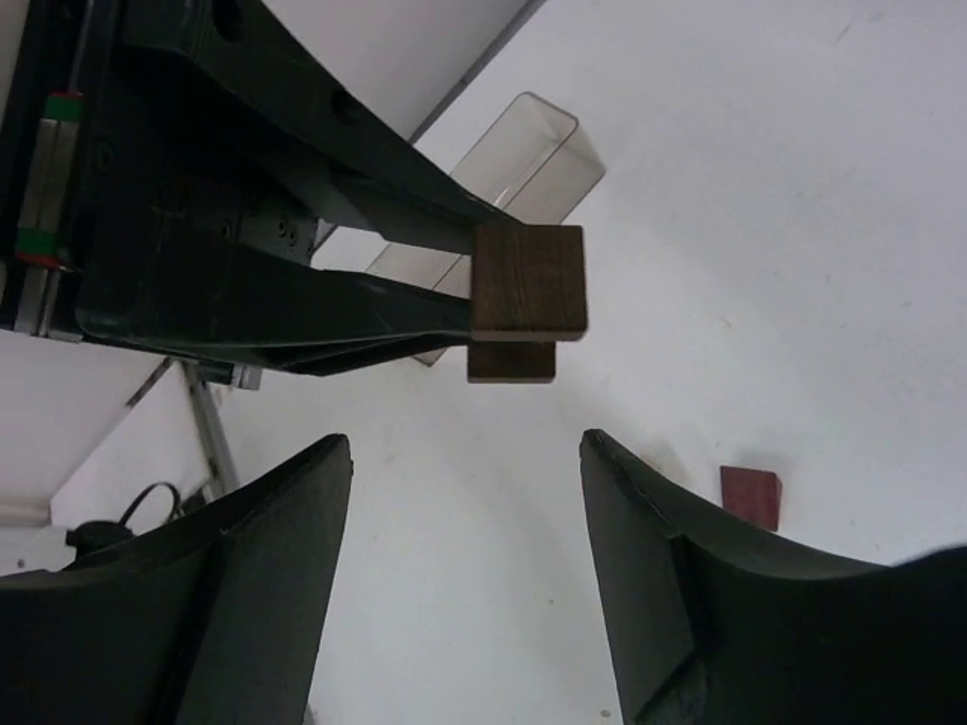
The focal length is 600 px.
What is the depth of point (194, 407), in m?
0.688
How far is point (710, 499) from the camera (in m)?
0.357
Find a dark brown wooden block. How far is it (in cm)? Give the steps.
Position in the image: (529, 287)
Edges: (529, 225), (529, 340)
Apparent size = 340 - 225 = 115 px
Physical size ~ 3.0 cm
Depth = focal length * physical size / apparent size = 600 * 3.0 / 115 = 15.7 cm
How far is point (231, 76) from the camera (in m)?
0.109
